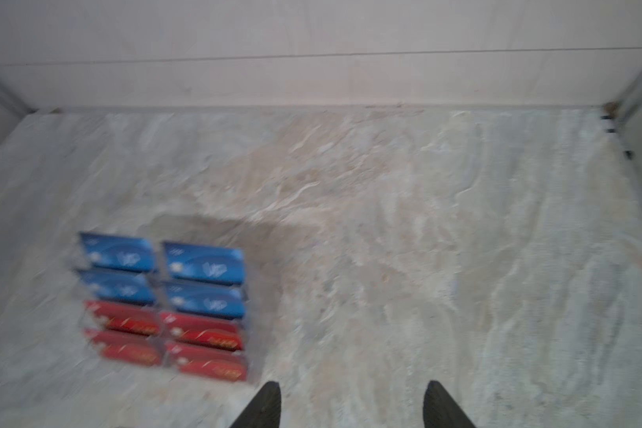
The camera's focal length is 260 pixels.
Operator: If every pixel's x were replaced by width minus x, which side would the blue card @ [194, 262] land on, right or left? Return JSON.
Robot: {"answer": "right"}
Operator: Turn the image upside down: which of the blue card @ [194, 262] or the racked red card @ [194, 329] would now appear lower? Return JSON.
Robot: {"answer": "the blue card"}
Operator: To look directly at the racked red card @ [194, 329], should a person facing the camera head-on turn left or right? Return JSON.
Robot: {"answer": "right"}
